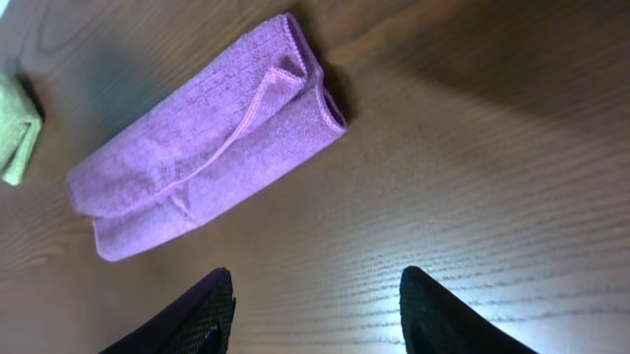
Question: Check the distance from my fingertips to the cloth at pixel (250,118). In millimetres, please. Roughly is fine.
Answer: 150mm

